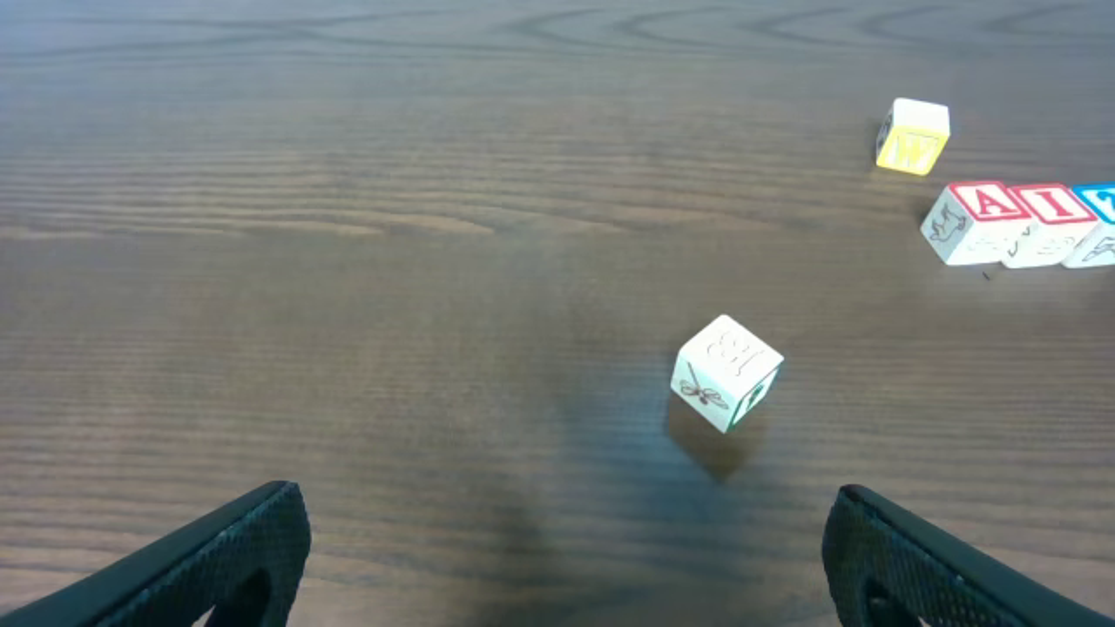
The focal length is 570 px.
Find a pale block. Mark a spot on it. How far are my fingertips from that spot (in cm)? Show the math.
Where the fingertips would meet: at (556, 514), depth ≈ 9.5 cm
Pale block: at (978, 220), depth ≈ 27.0 cm
Ahead = object depth - fingertip depth = 27.0 - 9.5 = 17.5 cm
Right of the fingertips ≈ 20.2 cm
Down from the fingertips ≈ -7.9 cm
Total distance = √(ahead² + right² + down²) = √(17.5² + 20.2² + (-7.9)²) = 27.9 cm
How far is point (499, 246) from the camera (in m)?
0.304
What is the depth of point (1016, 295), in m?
0.279
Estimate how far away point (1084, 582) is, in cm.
19.5
